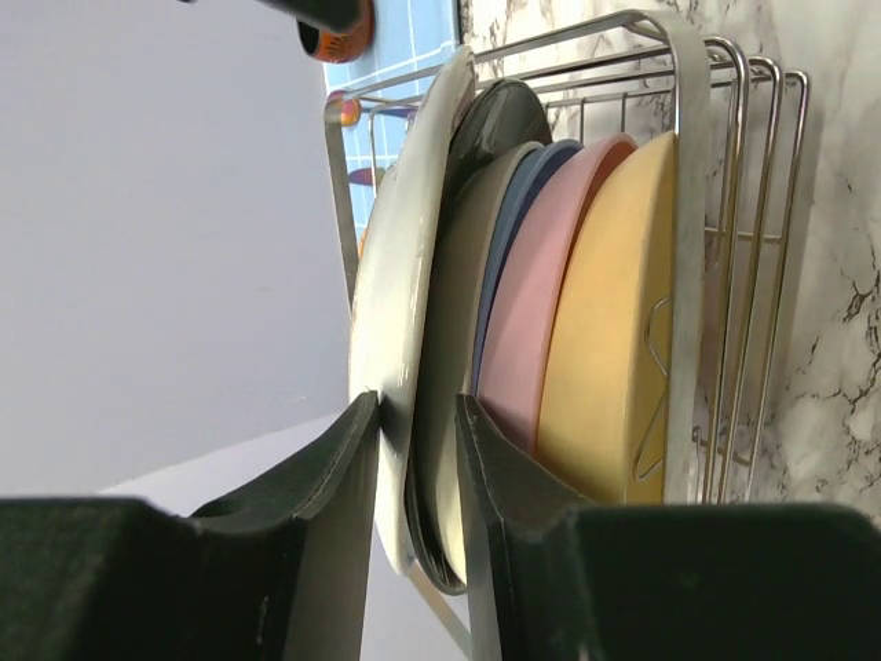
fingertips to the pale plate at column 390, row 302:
3.0 centimeters.
